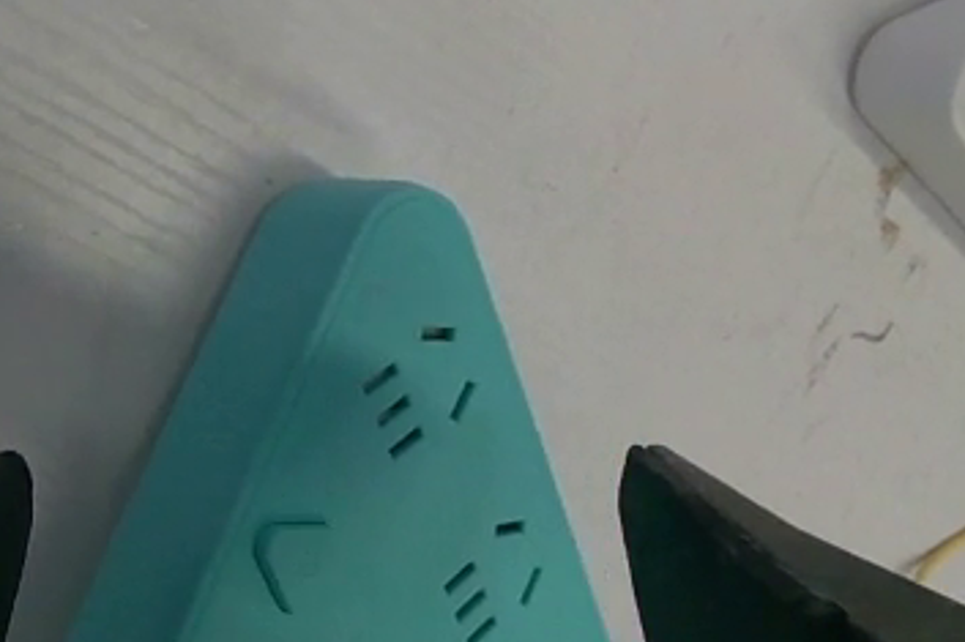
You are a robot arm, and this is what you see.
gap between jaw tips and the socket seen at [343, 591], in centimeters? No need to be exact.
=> about 4 centimeters
